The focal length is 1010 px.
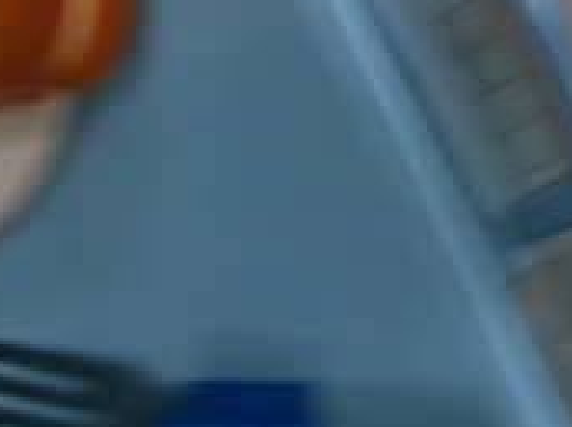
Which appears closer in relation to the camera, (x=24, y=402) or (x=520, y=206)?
(x=520, y=206)

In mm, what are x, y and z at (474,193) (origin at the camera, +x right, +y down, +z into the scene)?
(56, -6, 300)

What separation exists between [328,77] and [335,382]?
93 mm

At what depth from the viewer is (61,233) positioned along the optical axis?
344 millimetres

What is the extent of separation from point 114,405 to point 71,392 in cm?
1.7

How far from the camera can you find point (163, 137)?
0.324 m

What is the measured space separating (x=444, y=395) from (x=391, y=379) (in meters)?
0.017

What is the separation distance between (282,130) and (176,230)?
0.049m

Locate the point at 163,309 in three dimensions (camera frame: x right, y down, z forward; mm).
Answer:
(-39, 31, 333)

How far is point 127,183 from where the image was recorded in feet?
1.088

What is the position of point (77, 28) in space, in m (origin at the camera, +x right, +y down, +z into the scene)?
(-0.059, -0.053, 0.290)

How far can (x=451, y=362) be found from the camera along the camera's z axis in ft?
0.985

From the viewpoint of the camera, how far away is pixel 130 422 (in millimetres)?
335

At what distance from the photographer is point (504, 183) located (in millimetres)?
307

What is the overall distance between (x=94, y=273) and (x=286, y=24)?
0.105 m

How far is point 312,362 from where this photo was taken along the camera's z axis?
31.6cm

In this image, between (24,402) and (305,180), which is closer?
(305,180)

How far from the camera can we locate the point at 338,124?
0.303 meters

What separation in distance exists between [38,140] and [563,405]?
18.1 cm

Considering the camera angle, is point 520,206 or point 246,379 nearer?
point 520,206

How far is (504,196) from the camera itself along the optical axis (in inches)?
11.93
